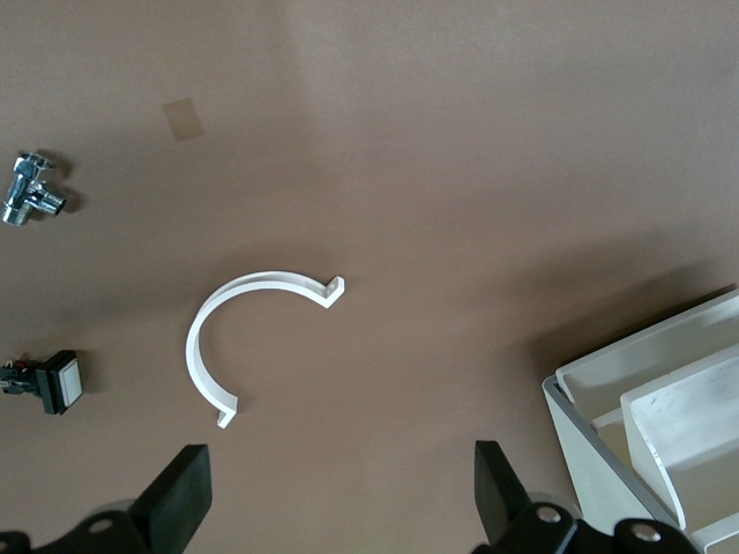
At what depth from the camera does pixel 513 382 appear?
52.0cm

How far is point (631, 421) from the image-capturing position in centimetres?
38.0

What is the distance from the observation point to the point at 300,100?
36.2cm

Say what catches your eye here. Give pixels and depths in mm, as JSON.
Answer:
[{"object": "square pushbutton", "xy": [53, 382], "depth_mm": 392}, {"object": "metal valve", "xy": [29, 191], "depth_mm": 342}]

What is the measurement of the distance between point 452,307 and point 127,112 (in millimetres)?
337

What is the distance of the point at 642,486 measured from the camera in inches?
15.19

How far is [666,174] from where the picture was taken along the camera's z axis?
0.446 metres

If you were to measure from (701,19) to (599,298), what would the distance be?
27.2 centimetres

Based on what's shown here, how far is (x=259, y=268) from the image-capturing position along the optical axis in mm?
412

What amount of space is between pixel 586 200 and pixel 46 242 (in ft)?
1.615

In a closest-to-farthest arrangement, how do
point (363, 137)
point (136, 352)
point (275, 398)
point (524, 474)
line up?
point (363, 137)
point (136, 352)
point (275, 398)
point (524, 474)

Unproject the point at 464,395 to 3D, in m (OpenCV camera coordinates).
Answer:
(0.105, 0.131, 0.515)

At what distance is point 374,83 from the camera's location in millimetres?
366

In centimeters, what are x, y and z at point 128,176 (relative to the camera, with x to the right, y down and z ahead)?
(-19.9, -8.6, 36.2)

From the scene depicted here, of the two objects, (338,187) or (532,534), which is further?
(338,187)

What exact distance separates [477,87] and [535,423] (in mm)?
398

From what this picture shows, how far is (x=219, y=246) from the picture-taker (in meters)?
0.398

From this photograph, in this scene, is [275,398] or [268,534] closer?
[275,398]
